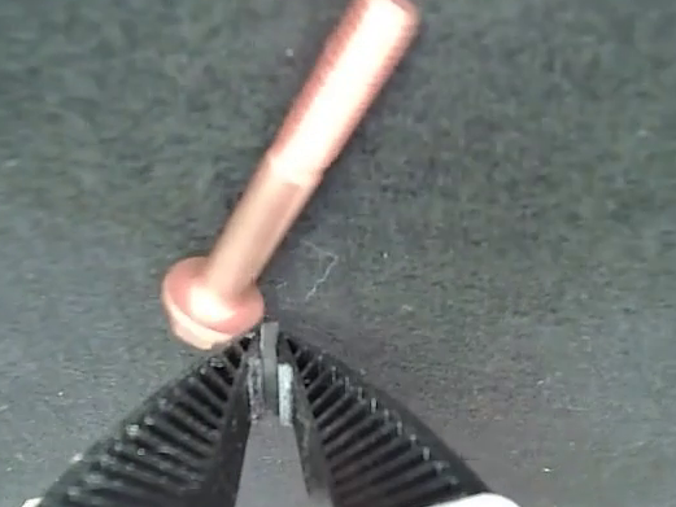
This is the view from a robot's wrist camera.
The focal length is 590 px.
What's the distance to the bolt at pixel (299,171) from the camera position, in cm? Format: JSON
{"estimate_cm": 10.6}
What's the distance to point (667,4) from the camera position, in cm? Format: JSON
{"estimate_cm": 8.6}
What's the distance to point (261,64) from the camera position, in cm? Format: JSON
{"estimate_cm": 10.0}
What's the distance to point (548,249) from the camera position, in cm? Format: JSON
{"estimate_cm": 11.9}
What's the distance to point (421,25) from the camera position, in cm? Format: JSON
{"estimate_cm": 9.3}
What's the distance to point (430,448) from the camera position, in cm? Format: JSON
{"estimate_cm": 9.6}
